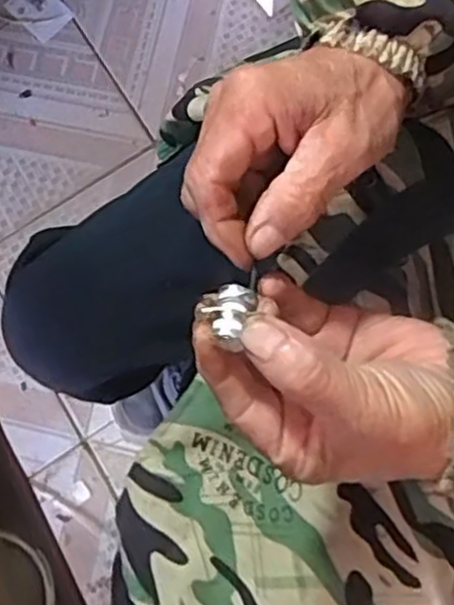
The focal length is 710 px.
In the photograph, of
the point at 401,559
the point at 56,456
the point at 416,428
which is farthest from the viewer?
the point at 56,456

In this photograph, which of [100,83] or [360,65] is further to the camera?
[100,83]

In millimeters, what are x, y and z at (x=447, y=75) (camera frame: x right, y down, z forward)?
(107, -111, 336)

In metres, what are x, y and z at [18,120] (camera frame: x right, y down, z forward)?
(-0.331, -0.290, 1.077)

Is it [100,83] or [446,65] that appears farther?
[100,83]

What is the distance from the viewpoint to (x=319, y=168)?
301 mm

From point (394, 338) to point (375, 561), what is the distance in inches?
7.69

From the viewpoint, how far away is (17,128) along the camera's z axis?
1075 millimetres

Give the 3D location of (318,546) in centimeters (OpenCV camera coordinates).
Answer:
(5.6, 14.8, 49.6)

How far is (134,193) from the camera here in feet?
1.794

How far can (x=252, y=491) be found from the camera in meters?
0.517

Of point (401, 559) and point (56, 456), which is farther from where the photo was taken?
point (56, 456)

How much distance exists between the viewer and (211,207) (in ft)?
1.006

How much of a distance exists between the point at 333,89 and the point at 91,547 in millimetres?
854

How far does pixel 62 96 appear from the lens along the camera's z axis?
1.079m

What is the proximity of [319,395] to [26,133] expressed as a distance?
902 mm

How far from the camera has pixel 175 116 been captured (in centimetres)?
56.5

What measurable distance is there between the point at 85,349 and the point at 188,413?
0.293 feet

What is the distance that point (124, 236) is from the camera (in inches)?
21.01

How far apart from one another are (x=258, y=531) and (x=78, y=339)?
0.585 feet

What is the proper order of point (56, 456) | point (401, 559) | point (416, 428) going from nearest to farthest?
point (416, 428)
point (401, 559)
point (56, 456)

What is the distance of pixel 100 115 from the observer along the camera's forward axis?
3.537ft

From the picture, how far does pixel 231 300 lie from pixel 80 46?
0.913 m
